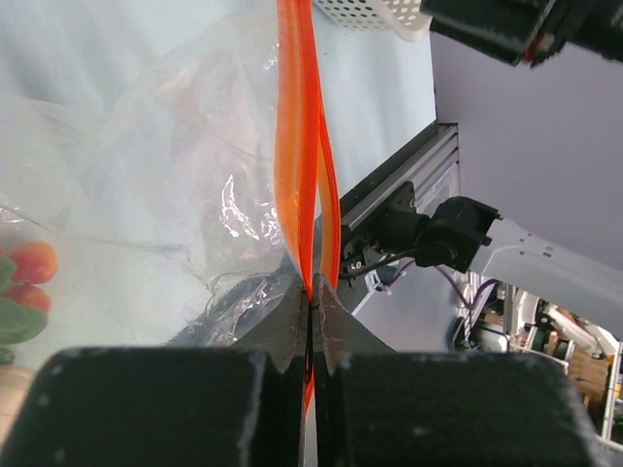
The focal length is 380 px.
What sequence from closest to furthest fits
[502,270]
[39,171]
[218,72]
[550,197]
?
[39,171] → [218,72] → [502,270] → [550,197]

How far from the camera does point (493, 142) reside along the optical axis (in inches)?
27.60

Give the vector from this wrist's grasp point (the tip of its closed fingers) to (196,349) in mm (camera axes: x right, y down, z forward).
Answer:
(-9, -7, -114)

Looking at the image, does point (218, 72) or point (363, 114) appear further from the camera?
point (363, 114)

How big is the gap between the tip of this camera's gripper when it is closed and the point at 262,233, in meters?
0.212

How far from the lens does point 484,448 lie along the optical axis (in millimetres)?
29

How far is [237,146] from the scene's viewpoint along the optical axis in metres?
0.332

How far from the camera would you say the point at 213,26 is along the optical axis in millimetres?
302

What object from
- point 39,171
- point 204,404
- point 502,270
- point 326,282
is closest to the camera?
point 204,404

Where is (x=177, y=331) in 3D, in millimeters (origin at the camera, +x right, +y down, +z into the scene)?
(-114, 79, 316)

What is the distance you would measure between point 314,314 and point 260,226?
0.258m

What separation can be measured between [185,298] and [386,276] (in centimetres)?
35.2

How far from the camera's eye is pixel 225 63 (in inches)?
12.38

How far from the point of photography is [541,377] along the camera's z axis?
3.3 centimetres

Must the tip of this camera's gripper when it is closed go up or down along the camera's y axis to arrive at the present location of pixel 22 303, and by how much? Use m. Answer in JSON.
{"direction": "down", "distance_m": 0.023}

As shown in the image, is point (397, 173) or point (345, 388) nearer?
point (345, 388)

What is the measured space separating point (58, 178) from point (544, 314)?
61.26 inches

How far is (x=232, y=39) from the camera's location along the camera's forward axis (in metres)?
0.316

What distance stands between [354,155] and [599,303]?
1.036ft

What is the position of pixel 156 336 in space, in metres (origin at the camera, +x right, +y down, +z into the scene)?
(-0.127, 0.080, 0.304)

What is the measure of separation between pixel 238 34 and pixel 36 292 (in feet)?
0.816

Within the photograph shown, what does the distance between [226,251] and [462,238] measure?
273 millimetres

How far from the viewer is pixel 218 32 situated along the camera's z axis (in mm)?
306

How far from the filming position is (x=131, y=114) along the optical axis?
0.868ft

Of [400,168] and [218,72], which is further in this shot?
[400,168]

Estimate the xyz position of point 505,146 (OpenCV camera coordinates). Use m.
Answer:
(0.350, -0.165, 0.692)

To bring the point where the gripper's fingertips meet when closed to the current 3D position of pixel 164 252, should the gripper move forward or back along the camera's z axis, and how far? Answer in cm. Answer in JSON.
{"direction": "forward", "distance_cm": 14.7}
